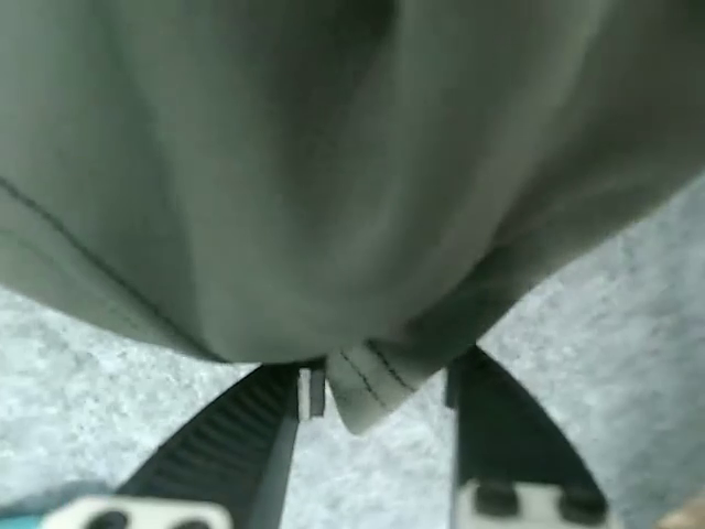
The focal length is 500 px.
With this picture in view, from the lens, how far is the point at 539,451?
0.287ft

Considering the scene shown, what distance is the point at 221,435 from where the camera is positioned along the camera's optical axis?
0.316ft

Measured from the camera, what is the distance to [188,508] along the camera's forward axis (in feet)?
0.251

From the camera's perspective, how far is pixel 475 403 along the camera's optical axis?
101 millimetres

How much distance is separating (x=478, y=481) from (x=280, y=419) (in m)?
0.042

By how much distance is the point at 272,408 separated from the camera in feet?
0.348

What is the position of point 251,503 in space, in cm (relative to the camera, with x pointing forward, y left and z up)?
(8.1, 1.5, -3.9)

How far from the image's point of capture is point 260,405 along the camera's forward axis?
0.351ft

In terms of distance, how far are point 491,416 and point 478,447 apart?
11 millimetres

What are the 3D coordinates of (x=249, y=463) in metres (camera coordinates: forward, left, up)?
(0.090, 0.017, -0.036)

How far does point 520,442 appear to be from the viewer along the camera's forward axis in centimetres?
9.0

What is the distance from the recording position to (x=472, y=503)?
7.4 cm

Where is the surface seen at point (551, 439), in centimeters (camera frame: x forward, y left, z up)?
(9.0, -3.7, -3.2)

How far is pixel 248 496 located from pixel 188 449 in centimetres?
1.7

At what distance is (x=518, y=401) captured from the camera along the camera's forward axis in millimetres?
102

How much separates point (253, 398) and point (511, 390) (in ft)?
0.180

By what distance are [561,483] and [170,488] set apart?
63 mm
